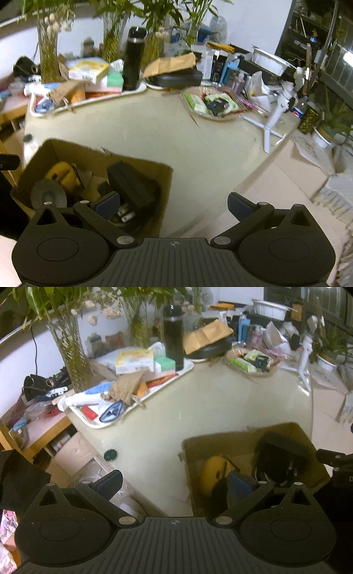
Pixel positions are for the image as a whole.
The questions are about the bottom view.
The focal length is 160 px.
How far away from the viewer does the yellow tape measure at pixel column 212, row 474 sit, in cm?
Maybe 23.4 cm.

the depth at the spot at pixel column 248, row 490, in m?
Close to 0.099 m.

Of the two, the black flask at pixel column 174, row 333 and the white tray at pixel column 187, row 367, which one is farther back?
The white tray.

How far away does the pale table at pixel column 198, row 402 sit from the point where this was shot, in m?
It's roughly 0.441 m from the lens.

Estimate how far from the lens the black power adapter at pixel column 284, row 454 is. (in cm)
It's about 22.7 cm away.

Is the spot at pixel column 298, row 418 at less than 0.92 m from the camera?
Yes

